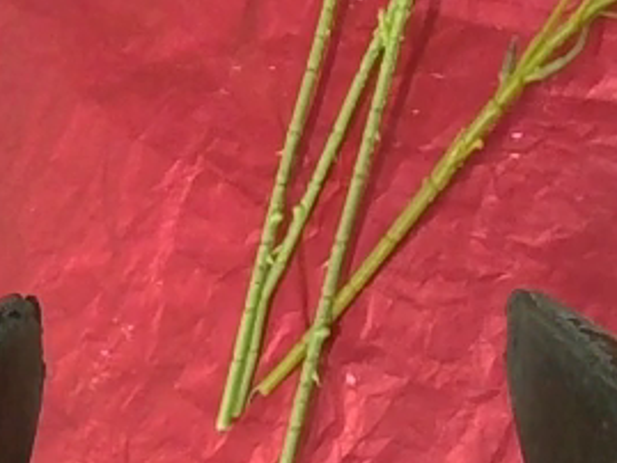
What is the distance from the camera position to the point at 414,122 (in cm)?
39.4

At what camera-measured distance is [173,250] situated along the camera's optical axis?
0.453 m

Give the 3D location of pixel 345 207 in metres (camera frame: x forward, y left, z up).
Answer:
(0.406, -0.014, 0.010)

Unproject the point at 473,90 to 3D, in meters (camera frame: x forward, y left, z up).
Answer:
(0.382, -0.063, 0.055)

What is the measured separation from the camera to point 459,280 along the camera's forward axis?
37.5cm

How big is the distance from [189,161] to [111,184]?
0.150 ft

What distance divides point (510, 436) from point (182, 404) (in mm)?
151

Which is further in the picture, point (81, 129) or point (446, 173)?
point (81, 129)

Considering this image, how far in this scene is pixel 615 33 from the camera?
14.05 inches

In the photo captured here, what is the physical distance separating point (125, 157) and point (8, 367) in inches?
13.87

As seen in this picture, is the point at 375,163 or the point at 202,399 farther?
the point at 202,399

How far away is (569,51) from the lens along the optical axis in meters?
0.362

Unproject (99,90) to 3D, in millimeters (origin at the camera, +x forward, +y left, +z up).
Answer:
(486, 104, 70)

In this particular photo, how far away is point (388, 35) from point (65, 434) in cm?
24.4

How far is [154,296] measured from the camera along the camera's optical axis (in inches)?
17.95

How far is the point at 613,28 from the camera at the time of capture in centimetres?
35.8

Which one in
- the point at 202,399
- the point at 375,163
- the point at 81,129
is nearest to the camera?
the point at 375,163

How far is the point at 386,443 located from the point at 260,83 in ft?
0.545

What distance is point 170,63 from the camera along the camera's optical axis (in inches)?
18.57

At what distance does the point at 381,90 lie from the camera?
38.0 cm

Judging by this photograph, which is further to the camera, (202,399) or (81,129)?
(81,129)

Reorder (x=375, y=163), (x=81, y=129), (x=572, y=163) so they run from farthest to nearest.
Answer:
(x=81, y=129) > (x=375, y=163) > (x=572, y=163)

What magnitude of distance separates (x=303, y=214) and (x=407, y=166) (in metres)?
0.049
